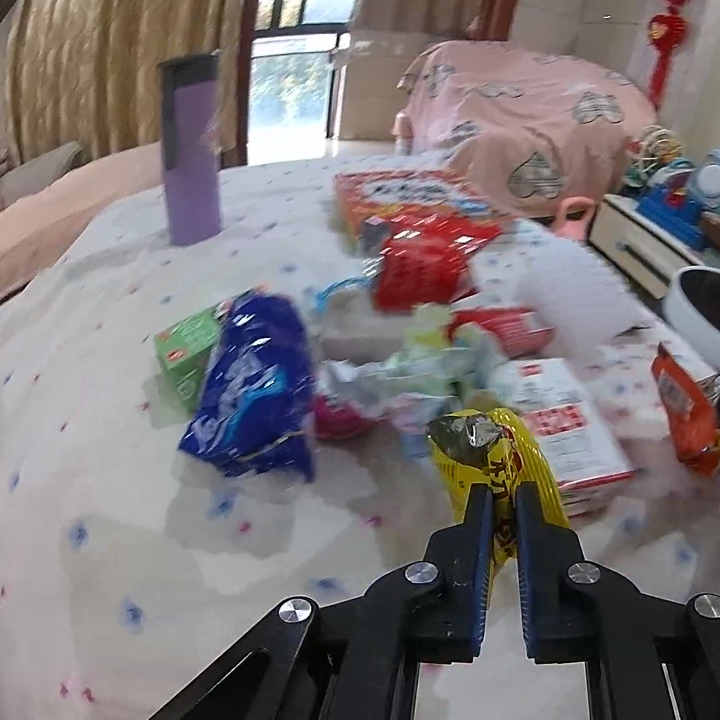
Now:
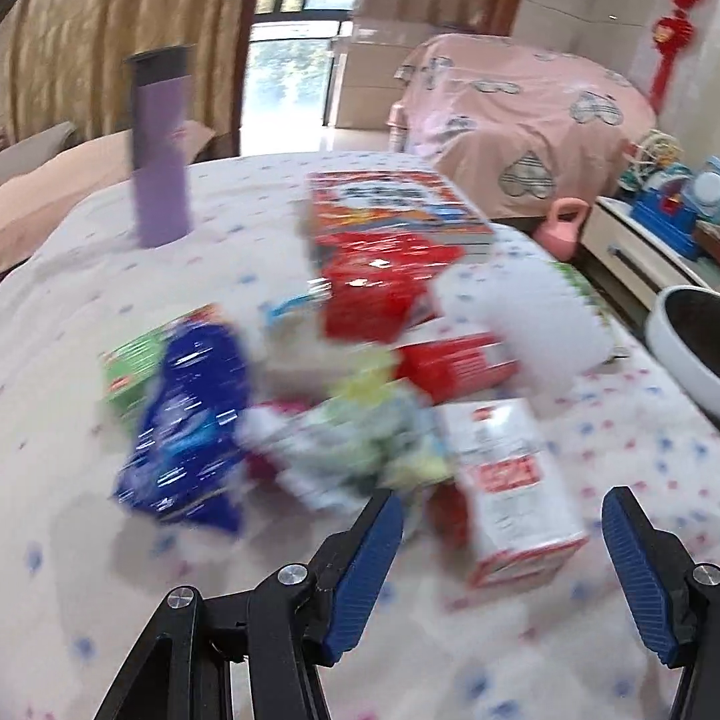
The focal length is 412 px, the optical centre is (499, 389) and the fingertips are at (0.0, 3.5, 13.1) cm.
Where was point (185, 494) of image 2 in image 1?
[257, 441]
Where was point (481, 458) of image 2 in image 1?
[532, 407]
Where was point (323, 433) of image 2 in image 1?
[401, 372]
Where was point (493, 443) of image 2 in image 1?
[541, 395]
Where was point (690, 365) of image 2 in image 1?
[709, 335]
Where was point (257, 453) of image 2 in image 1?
[331, 398]
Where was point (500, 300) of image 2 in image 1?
[532, 277]
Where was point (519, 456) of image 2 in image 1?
[565, 405]
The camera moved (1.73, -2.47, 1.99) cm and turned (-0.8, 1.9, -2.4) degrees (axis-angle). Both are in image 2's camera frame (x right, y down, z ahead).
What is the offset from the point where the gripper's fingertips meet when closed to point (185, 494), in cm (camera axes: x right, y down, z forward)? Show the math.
Same point in image 1: (257, 441)
Lens distortion: too large to triangulate
Depth by eye: about 11.0 cm
Right of the camera: about -11.0 cm
Down from the camera: about 3.7 cm
Offset = (right, down, depth) - fingertips = (-11.0, 3.7, 11.0) - (0.0, 3.5, 13.1) = (-11.0, 0.2, -2.1) cm
Between the fingers? no
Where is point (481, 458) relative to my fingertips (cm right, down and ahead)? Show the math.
Same point in image 1: (532, 407)
Lens distortion: small
Corrected for the turn = (532, 407) rotated by (0.8, -1.9, 2.4) degrees = (518, 402)
Disparity in y = 402 - 458 = -56 px
Pixels from centre = 402 - 389 = 13 px
Depth = (focal length * move down - pixels from centre * move ahead) / disparity = (412 * (-2.47) - 13 * 1.99) / (-56) = (-1017.64 - 25.87) / (-56) = -1043.51 / (-56) = 18.6 cm
Right of the camera = (x - centre x) * depth / focal length = (481 - 499) * 18.6 / 412 = -0.8 cm
Down from the camera = (y - centre y) * depth / focal length = (458 - 389) * 18.6 / 412 = 3.1 cm
Offset = (right, down, depth) - fingertips = (-0.8, 3.1, 18.6) - (0.0, 3.5, 13.1) = (-0.8, -0.4, 5.5) cm
Between the fingers? no
